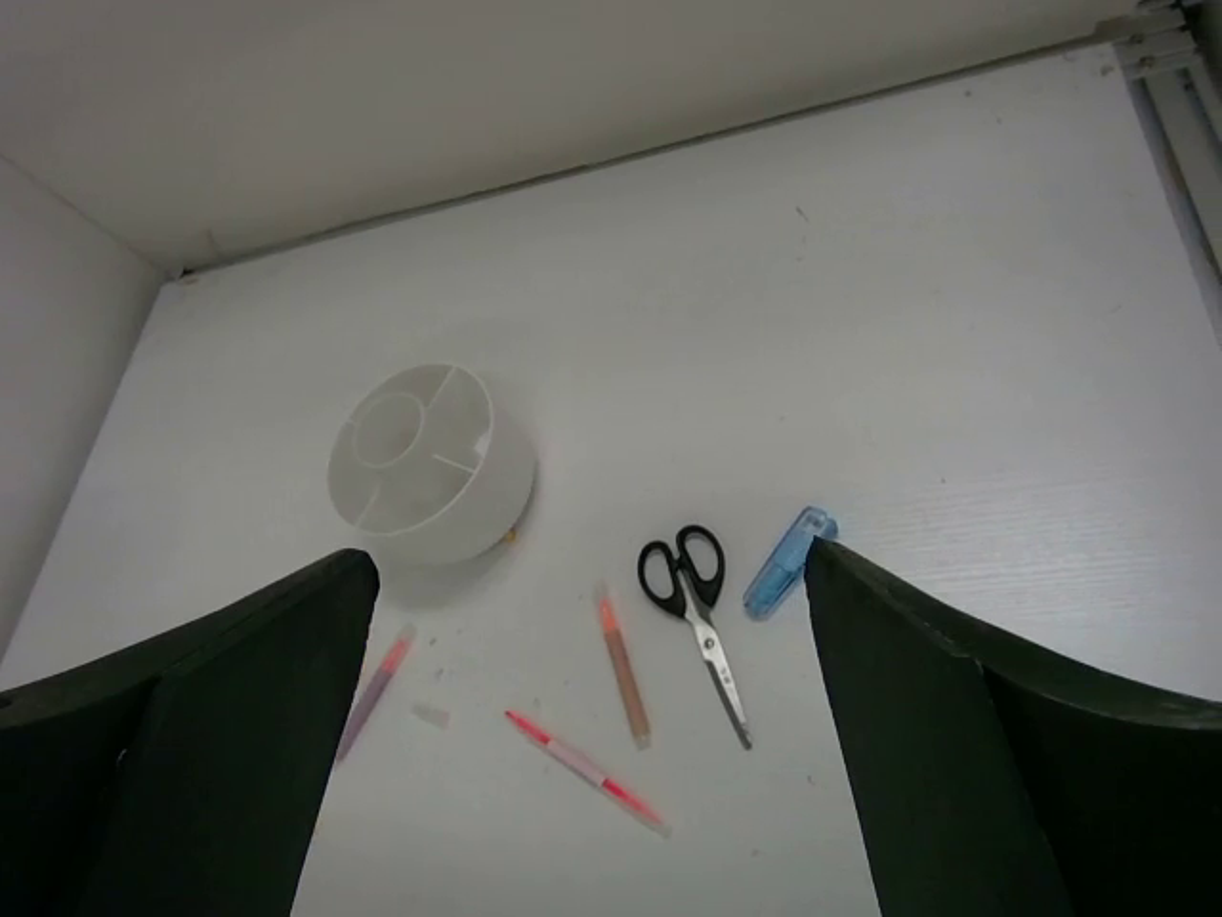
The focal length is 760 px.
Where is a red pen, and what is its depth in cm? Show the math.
Position in the image: (531, 730)
Edges: (507, 711), (669, 828)
Apparent span = sqrt((669 - 507)^2 + (828 - 711)^2) = 200 px
True span: about 14.1 cm
Distance from the camera = focal length * true span / apparent span = 760 * 14.1 / 200 = 53.6 cm
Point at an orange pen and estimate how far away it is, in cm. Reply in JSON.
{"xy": [631, 692], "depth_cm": 51.4}
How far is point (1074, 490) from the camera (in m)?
0.477
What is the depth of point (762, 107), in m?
0.726
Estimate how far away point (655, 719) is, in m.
0.507
